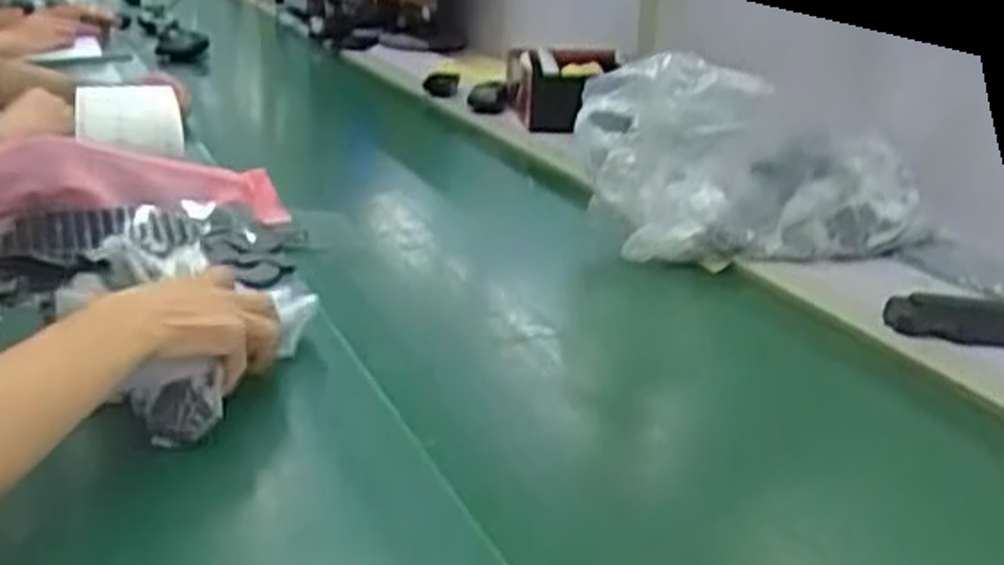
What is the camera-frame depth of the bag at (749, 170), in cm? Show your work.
Opposite edges: (582, 160), (896, 153)
Actual size across the view ≈ 31.1 cm
Size in pixels = sqrt((896 - 582)^2 + (160 - 153)^2) = 314 px
Focal length ≈ 1010 px
Distance from the camera = focal length * actual size / size in pixels = 1010 * 31.1 / 314 = 100.0 cm
